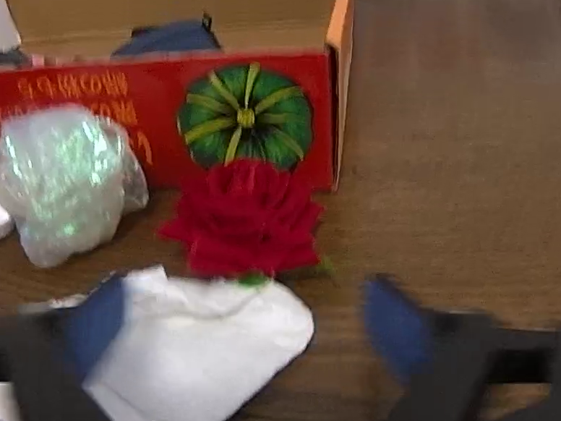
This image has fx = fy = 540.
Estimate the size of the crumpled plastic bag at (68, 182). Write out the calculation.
Real span ≈ 6.3 cm
Edges: (36, 111), (98, 246)
Span in pixels = √((98 − 36)² + (246 − 111)²) = 149 px
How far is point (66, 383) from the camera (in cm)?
6.9
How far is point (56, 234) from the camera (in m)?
0.206
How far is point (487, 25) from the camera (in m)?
0.410
